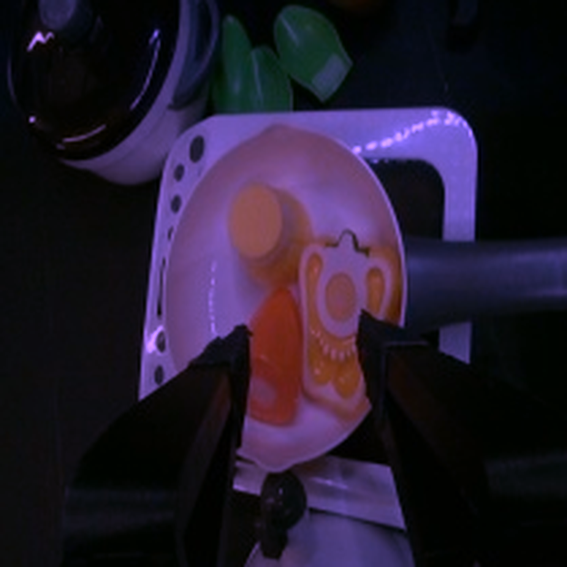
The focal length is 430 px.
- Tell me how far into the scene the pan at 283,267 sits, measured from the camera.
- 198 millimeters
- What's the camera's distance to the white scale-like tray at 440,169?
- 206 millimeters
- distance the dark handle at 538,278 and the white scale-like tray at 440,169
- 58 millimeters
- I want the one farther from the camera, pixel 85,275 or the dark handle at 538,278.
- pixel 85,275
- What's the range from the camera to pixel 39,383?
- 291 millimeters
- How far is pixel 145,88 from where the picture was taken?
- 229 millimeters
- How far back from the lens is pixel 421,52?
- 251 millimeters
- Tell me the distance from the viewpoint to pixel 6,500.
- 282 millimeters
